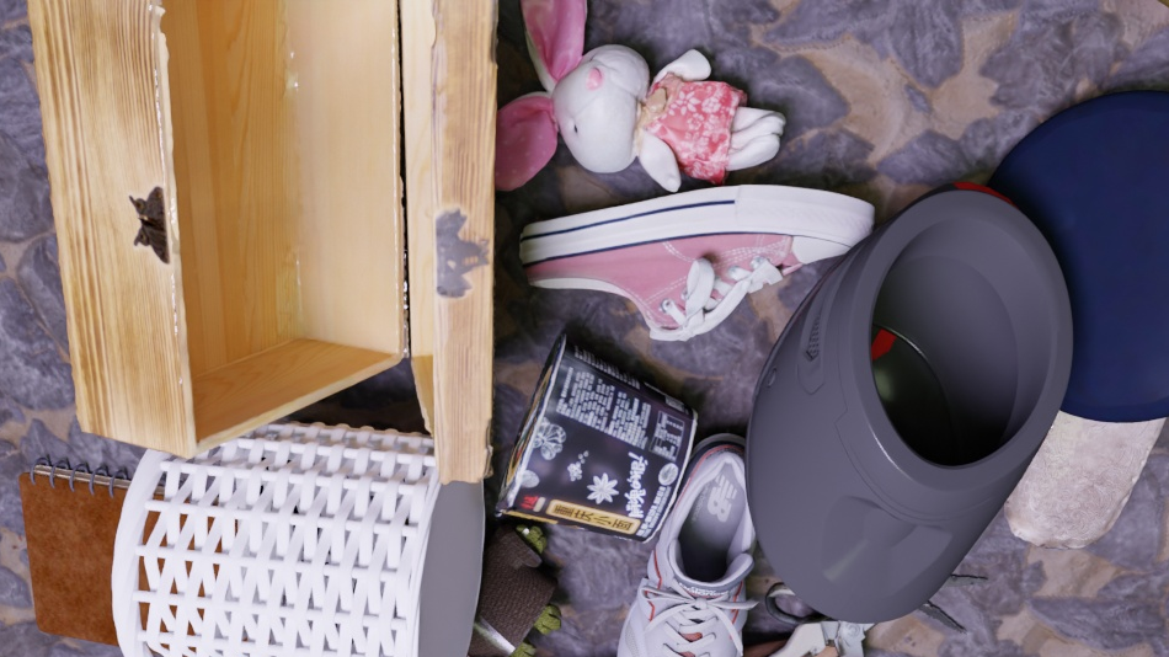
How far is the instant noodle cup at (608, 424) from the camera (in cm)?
79.8
